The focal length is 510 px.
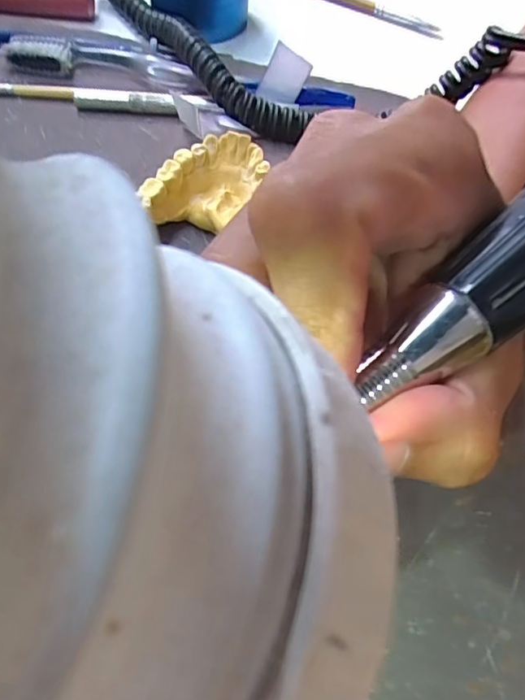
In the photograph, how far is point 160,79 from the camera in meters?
0.304

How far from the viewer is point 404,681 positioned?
0.139 m

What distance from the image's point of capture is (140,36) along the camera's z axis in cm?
33.2

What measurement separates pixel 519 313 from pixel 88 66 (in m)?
0.289

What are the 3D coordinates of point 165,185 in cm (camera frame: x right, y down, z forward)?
(-4.1, -6.6, 22.9)

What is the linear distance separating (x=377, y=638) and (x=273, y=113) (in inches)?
9.55

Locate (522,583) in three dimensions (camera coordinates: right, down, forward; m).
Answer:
(0.084, 0.076, 0.159)

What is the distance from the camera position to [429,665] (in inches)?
5.59

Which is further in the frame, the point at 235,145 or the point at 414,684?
the point at 235,145

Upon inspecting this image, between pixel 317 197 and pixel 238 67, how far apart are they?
270 millimetres

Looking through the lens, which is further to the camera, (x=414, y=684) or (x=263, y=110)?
(x=263, y=110)

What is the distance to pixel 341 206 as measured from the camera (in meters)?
0.090

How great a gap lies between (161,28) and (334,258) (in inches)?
11.38

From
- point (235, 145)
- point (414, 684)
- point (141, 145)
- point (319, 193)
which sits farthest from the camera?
point (141, 145)

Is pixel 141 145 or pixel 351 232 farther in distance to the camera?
pixel 141 145

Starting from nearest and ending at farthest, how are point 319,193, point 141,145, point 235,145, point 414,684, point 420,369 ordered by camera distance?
point 319,193 < point 420,369 < point 414,684 < point 235,145 < point 141,145

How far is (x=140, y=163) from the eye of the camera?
26.5 cm

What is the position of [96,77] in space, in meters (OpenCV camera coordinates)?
(-0.093, -0.146, 0.309)

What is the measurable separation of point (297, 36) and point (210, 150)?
374mm

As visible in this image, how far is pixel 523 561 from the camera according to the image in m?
0.163

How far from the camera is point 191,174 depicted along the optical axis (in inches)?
9.32

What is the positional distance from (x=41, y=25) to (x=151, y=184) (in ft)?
0.603

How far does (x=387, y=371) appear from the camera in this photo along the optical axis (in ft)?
0.367
